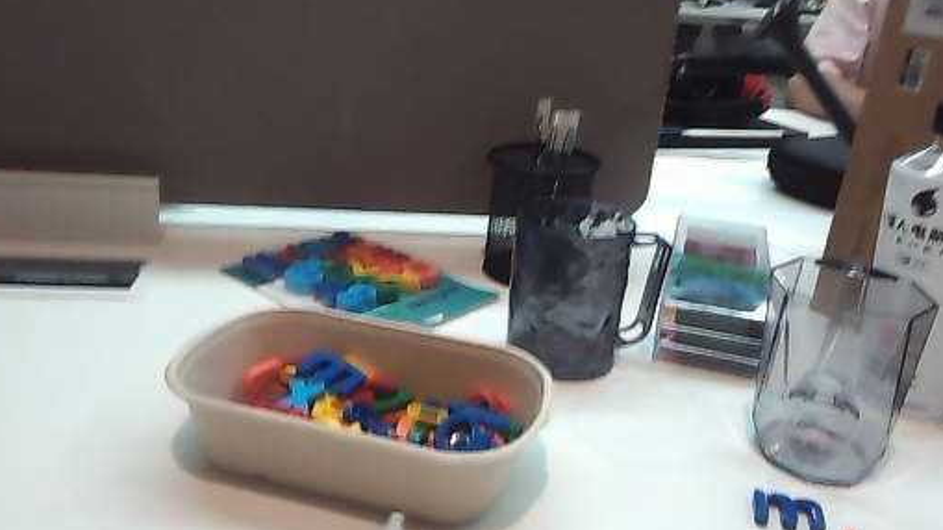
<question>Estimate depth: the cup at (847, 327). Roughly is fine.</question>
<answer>It's 42cm away.</answer>
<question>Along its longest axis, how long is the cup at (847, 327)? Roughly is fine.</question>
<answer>I'd put the cup at (847, 327) at 12cm.</answer>
